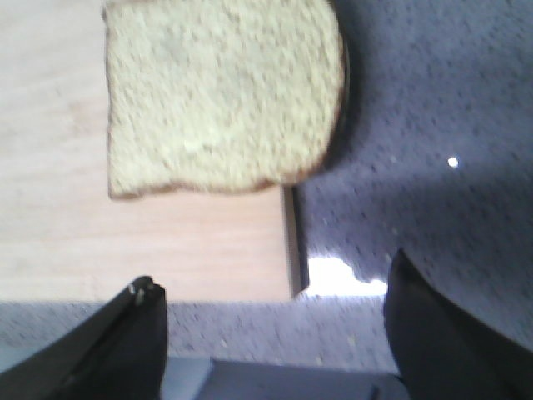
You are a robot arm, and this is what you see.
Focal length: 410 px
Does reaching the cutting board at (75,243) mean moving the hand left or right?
Left.
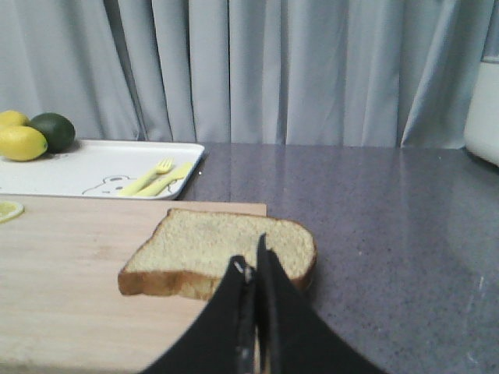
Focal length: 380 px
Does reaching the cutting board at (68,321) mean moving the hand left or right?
Left.
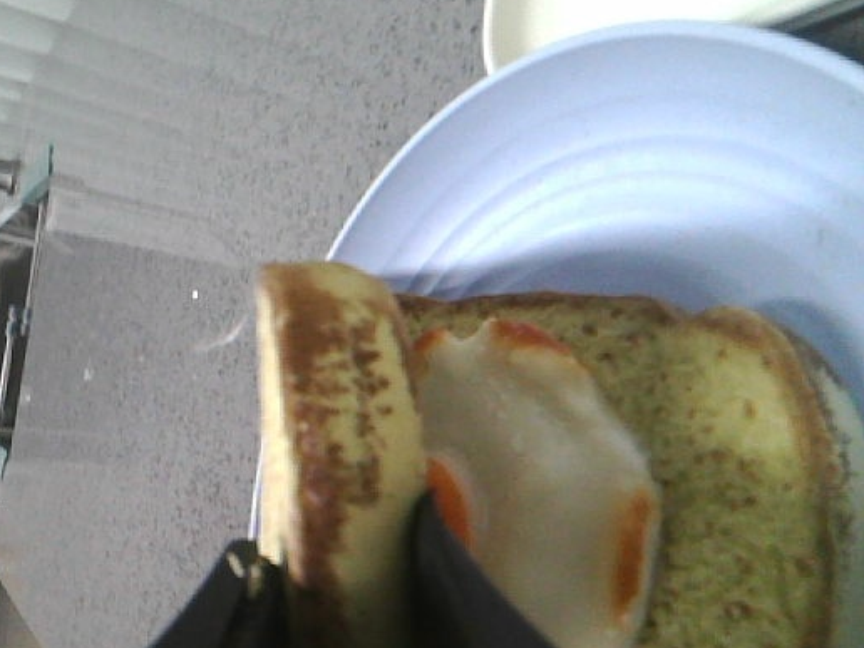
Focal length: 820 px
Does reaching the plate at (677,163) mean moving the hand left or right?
Right.
